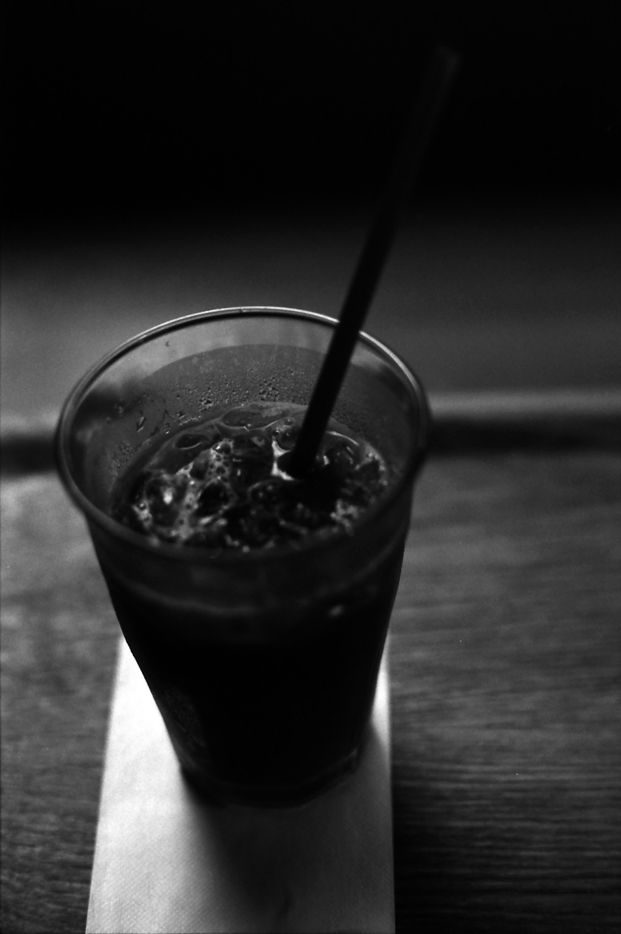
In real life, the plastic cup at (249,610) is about 136 millimetres long.
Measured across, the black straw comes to 6 millimetres.
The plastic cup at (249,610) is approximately 83 millimetres in width.
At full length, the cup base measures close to 48 millimetres.
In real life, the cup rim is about 94 millimetres long.
